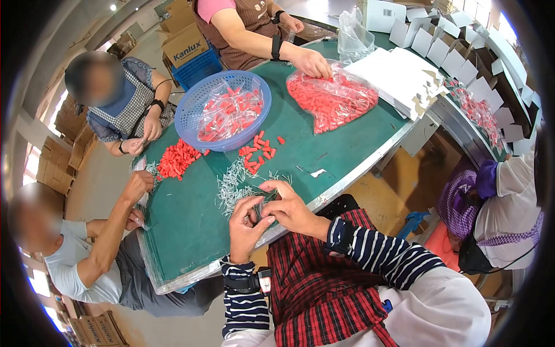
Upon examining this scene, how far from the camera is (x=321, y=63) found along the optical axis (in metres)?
0.451

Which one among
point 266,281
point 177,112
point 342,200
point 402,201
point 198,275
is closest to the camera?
point 266,281

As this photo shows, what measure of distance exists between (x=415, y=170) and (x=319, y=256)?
1114 millimetres

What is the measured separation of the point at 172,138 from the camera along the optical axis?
589 mm

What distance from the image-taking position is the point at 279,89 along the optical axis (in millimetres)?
568

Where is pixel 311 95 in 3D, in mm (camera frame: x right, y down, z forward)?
(100, -214, 490)

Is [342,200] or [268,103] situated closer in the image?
[268,103]

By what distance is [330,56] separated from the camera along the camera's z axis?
2.031 ft

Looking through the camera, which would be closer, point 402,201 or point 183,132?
point 183,132

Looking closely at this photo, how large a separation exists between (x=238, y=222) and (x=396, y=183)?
3.787ft

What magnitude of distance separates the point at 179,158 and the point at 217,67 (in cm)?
182.1

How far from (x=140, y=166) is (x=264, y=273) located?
0.589 metres

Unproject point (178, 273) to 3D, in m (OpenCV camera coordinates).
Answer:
(-0.279, 0.299, 0.375)

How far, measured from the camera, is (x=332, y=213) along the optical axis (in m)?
0.577

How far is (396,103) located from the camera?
1.364ft

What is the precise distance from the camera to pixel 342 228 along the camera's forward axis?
0.315 m

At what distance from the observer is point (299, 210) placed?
0.329m

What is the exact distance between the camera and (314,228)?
32.7 centimetres

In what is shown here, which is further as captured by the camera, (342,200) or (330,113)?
(342,200)

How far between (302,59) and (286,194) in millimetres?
388

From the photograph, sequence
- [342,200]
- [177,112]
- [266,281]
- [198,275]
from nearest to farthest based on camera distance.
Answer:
[266,281]
[198,275]
[177,112]
[342,200]

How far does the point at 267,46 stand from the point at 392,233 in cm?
119.6

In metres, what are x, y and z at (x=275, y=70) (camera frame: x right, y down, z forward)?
(-0.008, -0.375, 0.618)
